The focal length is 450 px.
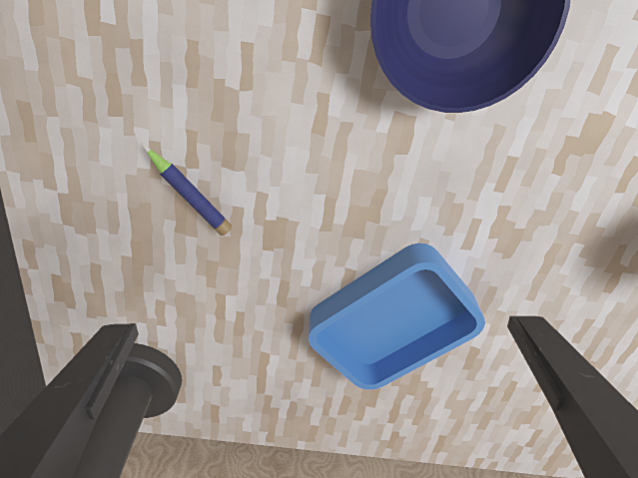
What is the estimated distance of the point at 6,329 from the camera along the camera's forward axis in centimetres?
158.3

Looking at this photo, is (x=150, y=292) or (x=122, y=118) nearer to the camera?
(x=122, y=118)

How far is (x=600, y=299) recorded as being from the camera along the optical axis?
402 mm

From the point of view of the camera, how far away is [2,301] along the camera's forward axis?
1518 millimetres

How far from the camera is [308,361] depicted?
44.6cm

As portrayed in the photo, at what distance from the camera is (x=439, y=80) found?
0.959 ft

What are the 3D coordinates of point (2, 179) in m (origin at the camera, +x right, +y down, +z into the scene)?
(-0.246, -0.047, 0.349)

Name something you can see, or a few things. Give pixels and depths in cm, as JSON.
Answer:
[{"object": "marker", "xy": [190, 193], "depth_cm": 34.0}, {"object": "bowl", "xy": [463, 48], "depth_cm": 29.3}, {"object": "tray", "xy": [395, 318], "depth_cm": 41.2}]

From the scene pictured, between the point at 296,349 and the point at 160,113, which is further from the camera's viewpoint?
the point at 296,349

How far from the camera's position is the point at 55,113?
0.32m

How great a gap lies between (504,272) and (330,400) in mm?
223

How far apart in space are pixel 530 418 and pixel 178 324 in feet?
1.26

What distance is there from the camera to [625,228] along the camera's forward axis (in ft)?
1.19

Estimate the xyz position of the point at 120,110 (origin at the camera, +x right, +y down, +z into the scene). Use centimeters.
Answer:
(-14.2, -9.2, 32.0)

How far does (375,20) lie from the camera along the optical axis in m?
0.25

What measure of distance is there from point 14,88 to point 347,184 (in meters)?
0.24

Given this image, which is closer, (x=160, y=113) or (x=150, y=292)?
(x=160, y=113)

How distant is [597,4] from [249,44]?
22.2cm
